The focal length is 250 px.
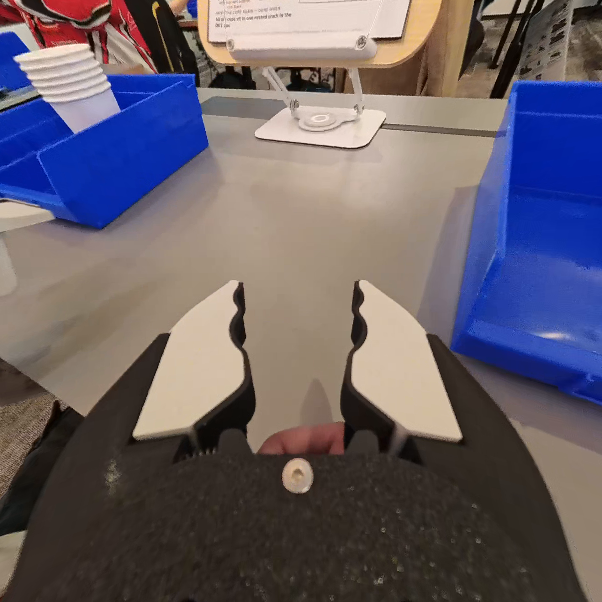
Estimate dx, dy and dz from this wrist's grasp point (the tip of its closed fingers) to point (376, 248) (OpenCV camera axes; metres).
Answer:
(0.084, -0.049, 0.137)

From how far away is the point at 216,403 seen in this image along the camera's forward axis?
0.067 metres

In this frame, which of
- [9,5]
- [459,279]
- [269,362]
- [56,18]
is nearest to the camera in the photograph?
[269,362]

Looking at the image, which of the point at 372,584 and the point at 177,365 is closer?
the point at 372,584

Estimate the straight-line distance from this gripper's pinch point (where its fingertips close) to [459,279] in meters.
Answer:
0.184

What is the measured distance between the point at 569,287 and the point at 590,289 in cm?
1.5

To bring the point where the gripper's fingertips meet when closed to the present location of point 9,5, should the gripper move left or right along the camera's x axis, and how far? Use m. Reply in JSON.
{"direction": "left", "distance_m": 1.030}

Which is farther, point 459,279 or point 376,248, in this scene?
point 376,248

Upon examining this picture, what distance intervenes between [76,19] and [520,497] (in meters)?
1.439

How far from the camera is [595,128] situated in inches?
10.09

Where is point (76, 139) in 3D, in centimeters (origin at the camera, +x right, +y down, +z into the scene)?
(-25.4, -18.2, 28.6)

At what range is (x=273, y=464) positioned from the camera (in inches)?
2.00

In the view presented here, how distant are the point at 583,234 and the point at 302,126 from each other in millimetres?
448

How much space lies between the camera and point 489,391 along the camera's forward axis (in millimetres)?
182

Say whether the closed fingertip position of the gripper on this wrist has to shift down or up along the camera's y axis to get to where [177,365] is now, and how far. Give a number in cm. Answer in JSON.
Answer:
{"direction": "down", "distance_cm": 2.9}

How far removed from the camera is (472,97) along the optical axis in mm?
2376

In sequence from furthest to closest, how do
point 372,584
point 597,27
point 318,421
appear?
point 597,27
point 318,421
point 372,584

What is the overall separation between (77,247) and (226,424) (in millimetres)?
389

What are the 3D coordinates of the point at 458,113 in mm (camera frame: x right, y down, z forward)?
(293, -348, 470)

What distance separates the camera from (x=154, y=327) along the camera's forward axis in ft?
0.797

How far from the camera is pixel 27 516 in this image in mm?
280

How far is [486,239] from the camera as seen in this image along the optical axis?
166mm

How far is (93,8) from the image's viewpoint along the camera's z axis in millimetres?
820

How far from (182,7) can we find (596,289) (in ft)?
9.839

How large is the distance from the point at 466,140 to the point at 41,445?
74.0 centimetres

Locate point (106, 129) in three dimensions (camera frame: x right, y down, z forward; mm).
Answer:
(-240, -211, 312)
